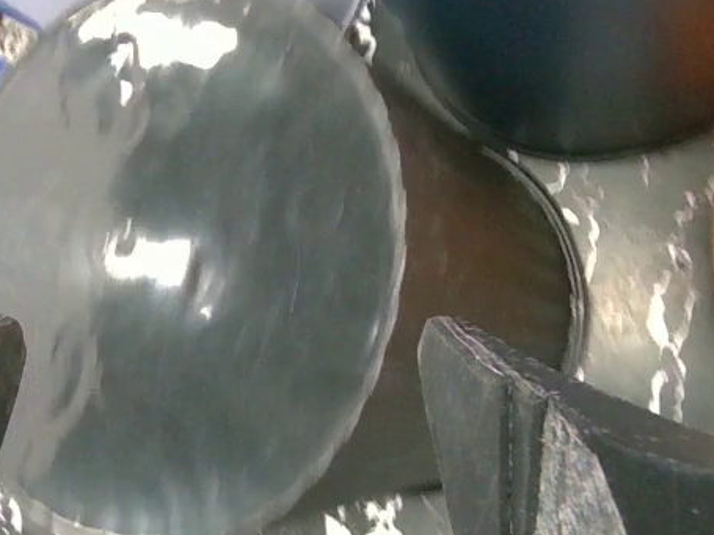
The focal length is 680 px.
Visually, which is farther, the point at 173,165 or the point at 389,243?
the point at 173,165

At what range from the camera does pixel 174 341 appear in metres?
0.195

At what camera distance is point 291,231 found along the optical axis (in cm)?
18.6

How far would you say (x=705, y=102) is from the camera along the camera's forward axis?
36.4cm

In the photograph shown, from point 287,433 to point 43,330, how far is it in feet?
0.305

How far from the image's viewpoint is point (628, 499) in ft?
0.246

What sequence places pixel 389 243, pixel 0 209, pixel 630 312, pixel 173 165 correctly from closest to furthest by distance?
pixel 389 243 → pixel 173 165 → pixel 0 209 → pixel 630 312

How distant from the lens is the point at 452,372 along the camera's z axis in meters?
0.132

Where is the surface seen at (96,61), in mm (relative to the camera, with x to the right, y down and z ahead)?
(-87, -69, 216)

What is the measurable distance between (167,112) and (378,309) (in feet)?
0.302

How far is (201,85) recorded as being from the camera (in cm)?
20.1

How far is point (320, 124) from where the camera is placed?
0.187 m

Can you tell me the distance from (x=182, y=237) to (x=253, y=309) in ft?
0.107

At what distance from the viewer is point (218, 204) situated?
19.5 cm

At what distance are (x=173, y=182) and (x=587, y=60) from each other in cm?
17.9

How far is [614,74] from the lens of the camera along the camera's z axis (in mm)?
303

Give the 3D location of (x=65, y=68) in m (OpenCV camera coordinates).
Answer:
(-0.100, -0.069, 0.220)

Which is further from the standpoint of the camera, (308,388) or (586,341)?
(586,341)

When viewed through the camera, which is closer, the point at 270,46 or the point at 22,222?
the point at 270,46

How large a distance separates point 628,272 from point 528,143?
0.304 ft

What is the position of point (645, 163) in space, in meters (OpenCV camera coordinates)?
(0.163, -0.060, 0.416)

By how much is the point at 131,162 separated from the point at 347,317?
8.8 cm

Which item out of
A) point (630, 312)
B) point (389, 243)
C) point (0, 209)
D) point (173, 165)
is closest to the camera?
point (389, 243)
